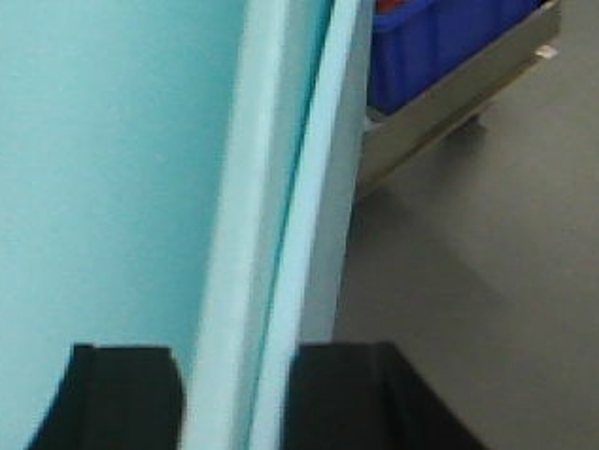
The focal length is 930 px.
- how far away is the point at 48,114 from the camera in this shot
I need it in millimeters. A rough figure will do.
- 207 millimetres
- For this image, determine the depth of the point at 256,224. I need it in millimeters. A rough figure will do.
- 128 millimetres
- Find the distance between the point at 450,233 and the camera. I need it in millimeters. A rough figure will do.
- 1163 millimetres
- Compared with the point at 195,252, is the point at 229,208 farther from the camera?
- no
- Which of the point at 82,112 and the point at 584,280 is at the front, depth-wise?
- the point at 82,112
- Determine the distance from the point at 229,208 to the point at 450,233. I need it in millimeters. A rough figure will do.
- 1051 millimetres
